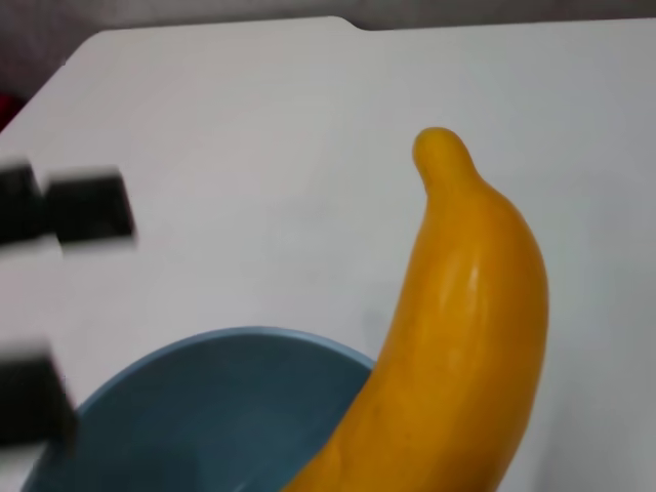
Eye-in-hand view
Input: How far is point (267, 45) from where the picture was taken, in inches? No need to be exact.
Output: about 22 in
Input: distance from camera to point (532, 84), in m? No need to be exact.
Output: about 0.42 m
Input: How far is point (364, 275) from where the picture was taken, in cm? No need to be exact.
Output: about 36 cm
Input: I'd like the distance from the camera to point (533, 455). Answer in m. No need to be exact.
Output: about 0.28 m
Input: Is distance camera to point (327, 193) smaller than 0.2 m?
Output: nope
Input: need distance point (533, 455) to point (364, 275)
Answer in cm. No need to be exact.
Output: about 13 cm
